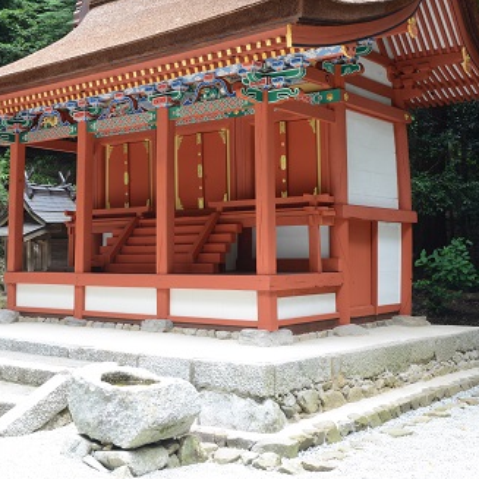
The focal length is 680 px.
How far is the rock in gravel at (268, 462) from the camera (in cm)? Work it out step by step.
Endpoints: (251, 462), (281, 462)
Real size ≈ 20.0 cm
Size in pixels = 281 - 251 = 30 px
Distance from the camera = focal length × real size / size in pixels = 680 × 20.0 / 30 = 453.3 cm
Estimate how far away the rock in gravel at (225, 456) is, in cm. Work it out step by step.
Endpoints: (212, 455), (241, 455)
Real size ≈ 19.6 cm
Size in pixels = 241 - 212 = 29 px
Distance from the camera = focal length × real size / size in pixels = 680 × 19.6 / 29 = 459.6 cm
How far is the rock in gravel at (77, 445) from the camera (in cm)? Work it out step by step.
Endpoints: (62, 447), (92, 447)
Real size ≈ 19.6 cm
Size in pixels = 92 - 62 = 30 px
Distance from the camera = focal length × real size / size in pixels = 680 × 19.6 / 30 = 444.3 cm
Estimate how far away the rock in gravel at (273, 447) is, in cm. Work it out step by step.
Endpoints: (252, 446), (300, 449)
Real size ≈ 32.4 cm
Size in pixels = √((300 - 252)² + (449 - 446)²) = 48 px
Distance from the camera = focal length × real size / size in pixels = 680 × 32.4 / 48 = 459.0 cm
